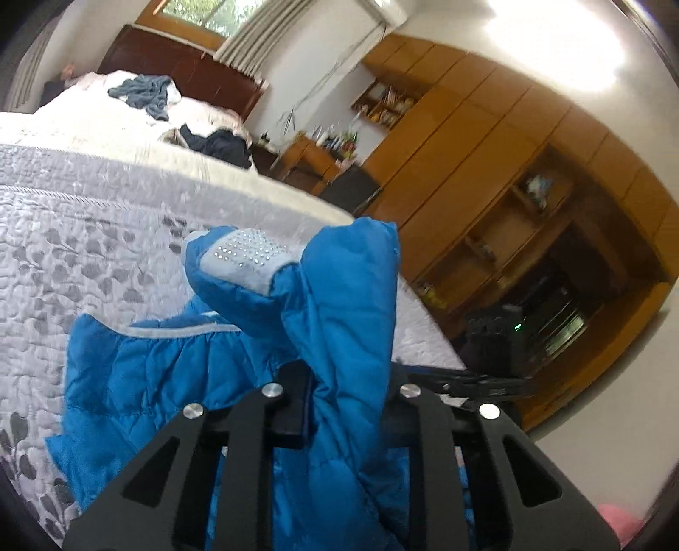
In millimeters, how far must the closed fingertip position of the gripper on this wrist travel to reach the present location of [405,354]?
471

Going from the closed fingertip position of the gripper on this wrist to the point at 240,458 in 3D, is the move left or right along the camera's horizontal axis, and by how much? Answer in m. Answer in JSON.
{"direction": "left", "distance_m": 0.025}

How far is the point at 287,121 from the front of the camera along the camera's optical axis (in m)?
2.610

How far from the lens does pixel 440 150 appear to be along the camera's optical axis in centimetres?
166.9

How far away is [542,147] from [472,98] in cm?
69.6

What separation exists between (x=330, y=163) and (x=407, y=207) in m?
0.993

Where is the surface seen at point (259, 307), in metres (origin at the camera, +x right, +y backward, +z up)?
(-0.033, -0.100, -0.010)

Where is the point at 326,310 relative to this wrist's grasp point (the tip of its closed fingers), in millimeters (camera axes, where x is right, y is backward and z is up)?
(-5, 38, 25)

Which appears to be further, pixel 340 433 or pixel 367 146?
pixel 367 146

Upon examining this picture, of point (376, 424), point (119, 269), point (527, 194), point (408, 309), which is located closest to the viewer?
point (376, 424)

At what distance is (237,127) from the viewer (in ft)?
6.267

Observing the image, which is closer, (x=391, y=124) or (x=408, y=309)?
(x=408, y=309)

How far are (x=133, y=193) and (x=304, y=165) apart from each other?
8.166ft

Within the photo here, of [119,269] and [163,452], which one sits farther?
[119,269]

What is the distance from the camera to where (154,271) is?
0.275 meters

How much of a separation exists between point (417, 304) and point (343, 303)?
77.4 cm

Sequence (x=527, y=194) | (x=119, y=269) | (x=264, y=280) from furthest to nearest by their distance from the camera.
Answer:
(x=527, y=194) > (x=119, y=269) > (x=264, y=280)

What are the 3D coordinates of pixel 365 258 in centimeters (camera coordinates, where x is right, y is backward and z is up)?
(0.9, -9.5, 0.9)

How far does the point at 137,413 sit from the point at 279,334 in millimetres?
156

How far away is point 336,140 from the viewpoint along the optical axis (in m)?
2.940

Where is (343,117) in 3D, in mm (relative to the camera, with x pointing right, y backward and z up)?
(26, -2894, 2119)

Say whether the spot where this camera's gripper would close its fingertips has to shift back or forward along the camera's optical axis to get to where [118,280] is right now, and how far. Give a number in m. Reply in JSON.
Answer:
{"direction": "forward", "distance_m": 0.096}

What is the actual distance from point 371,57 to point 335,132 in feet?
3.671

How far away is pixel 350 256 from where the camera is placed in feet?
0.316

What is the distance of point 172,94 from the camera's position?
4.548 feet

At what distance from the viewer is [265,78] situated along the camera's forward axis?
80.83 inches

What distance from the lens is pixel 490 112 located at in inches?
55.21
